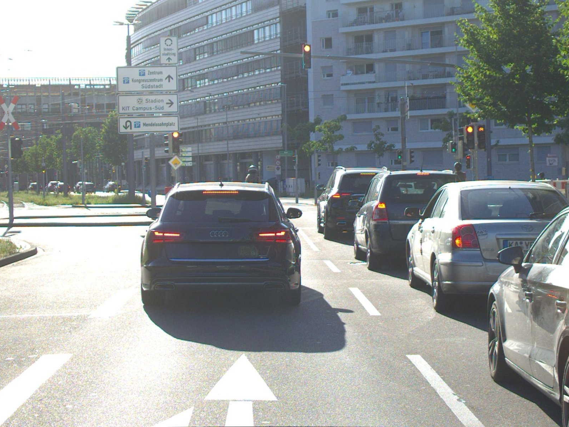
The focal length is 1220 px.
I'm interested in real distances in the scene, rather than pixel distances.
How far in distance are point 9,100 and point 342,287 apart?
29.3 meters

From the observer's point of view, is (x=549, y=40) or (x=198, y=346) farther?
(x=549, y=40)

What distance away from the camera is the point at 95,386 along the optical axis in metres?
8.64

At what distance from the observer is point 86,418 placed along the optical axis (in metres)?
7.57

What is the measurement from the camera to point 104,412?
7.69m

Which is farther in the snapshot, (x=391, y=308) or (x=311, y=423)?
(x=391, y=308)

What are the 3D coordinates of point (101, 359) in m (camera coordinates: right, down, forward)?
(-1.50, 1.19, 9.97)

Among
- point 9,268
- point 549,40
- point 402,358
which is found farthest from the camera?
point 549,40

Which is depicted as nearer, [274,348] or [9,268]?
[274,348]

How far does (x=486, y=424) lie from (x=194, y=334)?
14.6ft

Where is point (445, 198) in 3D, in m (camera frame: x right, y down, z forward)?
(2.05, -0.19, 15.58)

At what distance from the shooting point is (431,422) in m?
7.62

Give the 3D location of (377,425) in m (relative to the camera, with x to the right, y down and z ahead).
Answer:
(0.56, 1.28, 7.44)

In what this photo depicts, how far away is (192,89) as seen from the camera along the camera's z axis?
129 ft

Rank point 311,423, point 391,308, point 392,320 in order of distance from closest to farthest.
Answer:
point 311,423, point 392,320, point 391,308

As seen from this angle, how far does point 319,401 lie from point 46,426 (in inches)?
74.3

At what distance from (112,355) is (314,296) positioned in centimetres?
524

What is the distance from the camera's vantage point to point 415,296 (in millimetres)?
14967

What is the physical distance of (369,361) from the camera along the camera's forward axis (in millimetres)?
9865

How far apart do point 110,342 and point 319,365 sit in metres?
2.21

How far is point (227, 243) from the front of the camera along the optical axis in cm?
1296

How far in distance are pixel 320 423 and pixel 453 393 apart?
146 cm

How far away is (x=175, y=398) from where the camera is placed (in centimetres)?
831
